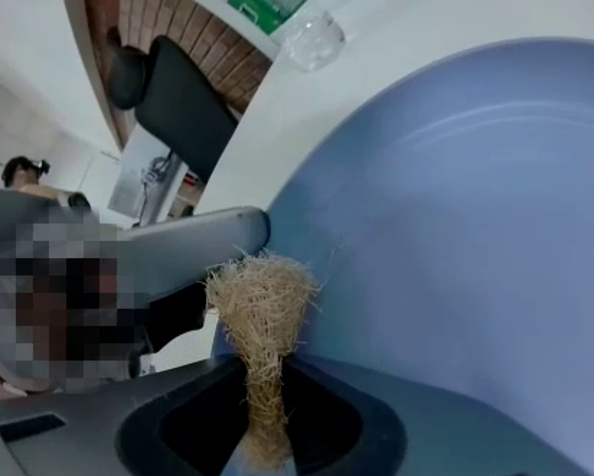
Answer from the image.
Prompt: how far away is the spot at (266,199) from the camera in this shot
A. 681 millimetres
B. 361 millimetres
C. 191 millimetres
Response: C

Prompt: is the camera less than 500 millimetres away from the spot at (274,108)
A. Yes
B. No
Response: A

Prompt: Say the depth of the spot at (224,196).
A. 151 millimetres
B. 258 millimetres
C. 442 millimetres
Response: B

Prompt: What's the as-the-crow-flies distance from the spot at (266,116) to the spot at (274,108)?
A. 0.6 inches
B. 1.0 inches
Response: A

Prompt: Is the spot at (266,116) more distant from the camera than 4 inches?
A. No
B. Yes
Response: B

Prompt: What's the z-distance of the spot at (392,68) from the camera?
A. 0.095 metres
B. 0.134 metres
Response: B

